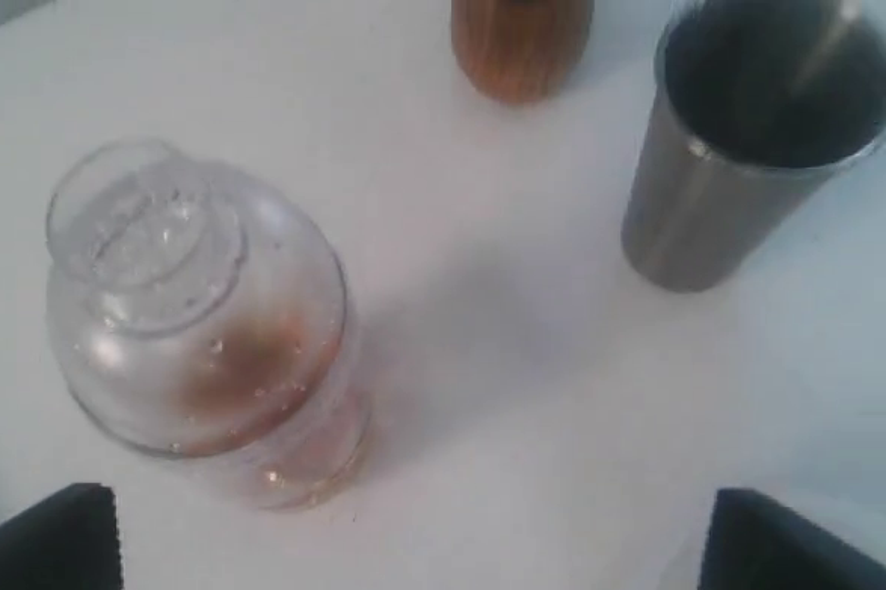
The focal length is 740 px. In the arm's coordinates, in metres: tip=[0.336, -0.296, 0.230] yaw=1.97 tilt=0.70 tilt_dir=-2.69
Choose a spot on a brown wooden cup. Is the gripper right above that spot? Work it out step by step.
Brown wooden cup: pixel (522, 43)
Spot straight below the gripper: (426, 570)
Gap right in the image ≈ 0.051 m
Gap up in the image ≈ 0.252 m
Image right, in the arm's axes = (cos(yaw), sin(yaw)) = (cos(1.97), sin(1.97)) = (-0.389, 0.921)
Image up, in the arm's axes = (-sin(yaw), cos(yaw)) = (-0.921, -0.389)
Move = gap right × image right + gap up × image up = 0.051 × (-0.389, 0.921) + 0.252 × (-0.921, -0.389) = (-0.252, -0.051) m
Goal = tip + move = (0.336, -0.296) + (-0.252, -0.051) = (0.084, -0.347) m
Distance to move = √((-0.252)² + (-0.051)²) = 0.257 m
Lined up (within 0.02 m)? 0.257 ≥ 0.02, so no
